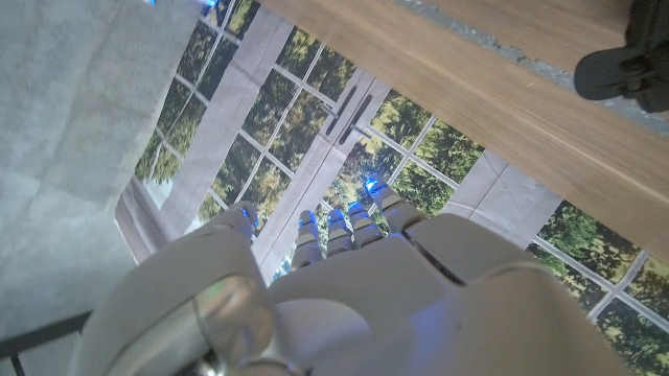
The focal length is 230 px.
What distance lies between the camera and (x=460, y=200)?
0.467 m

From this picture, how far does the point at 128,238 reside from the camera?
0.863 metres

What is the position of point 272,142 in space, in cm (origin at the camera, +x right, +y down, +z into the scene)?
(-15.6, -12.8, 64.2)

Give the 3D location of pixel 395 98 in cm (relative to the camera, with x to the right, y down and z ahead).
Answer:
(14.9, -19.5, 52.5)

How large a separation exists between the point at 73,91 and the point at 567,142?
111.1cm

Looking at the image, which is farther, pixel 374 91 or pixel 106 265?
pixel 106 265

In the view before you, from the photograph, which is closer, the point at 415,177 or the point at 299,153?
the point at 415,177

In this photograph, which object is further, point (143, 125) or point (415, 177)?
point (143, 125)

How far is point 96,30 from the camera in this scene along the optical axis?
2.103 feet

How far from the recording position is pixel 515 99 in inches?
10.95

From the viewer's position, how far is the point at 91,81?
0.688 m

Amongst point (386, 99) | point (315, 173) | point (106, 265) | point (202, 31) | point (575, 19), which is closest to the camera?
point (575, 19)

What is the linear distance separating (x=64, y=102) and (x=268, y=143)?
23.65 inches

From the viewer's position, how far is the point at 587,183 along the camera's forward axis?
321 millimetres

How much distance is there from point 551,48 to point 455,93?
16.6 cm

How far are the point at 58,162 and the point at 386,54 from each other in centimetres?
101.5

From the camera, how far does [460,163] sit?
0.472m

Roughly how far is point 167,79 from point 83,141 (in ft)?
1.039

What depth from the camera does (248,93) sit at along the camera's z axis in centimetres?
68.4

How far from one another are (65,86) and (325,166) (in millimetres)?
763

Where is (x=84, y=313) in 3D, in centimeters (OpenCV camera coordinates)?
(-119.4, 54.0, 114.2)

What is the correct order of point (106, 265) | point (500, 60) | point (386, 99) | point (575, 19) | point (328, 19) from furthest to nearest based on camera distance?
point (106, 265)
point (386, 99)
point (328, 19)
point (500, 60)
point (575, 19)

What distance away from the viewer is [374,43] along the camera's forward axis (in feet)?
1.322
